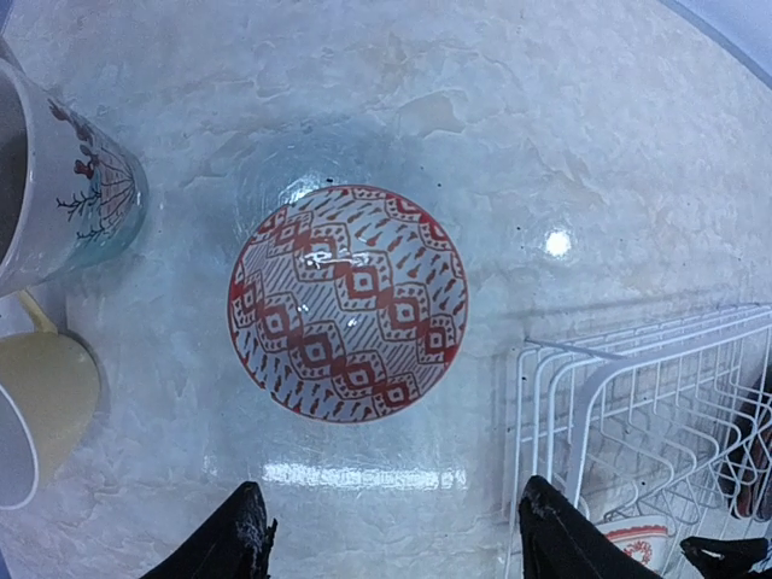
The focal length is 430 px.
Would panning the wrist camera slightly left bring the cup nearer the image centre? yes
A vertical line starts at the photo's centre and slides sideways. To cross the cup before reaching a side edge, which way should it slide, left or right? left
